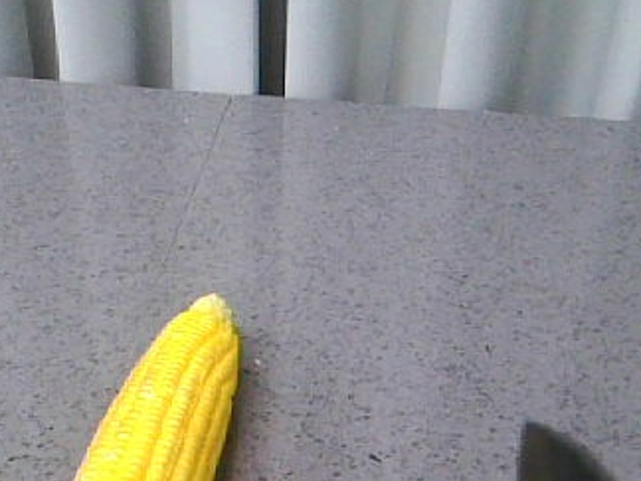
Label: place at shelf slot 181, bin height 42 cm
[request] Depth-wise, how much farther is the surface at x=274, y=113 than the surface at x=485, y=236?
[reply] ~127 mm
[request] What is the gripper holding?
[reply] The gripper doesn't appear to be holding anything.
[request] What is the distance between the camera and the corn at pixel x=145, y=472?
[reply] ~345 mm
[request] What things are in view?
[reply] In view are an ear of corn, a speckled surface, a pale ridged backdrop and a blurry dark shape at the bottom edge.
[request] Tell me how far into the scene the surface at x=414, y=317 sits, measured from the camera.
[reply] ~509 mm
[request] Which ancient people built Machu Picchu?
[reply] The Inca
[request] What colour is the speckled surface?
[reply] The speckled surface is grey.
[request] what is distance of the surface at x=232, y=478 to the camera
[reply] ~408 mm
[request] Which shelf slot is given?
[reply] Slot 181
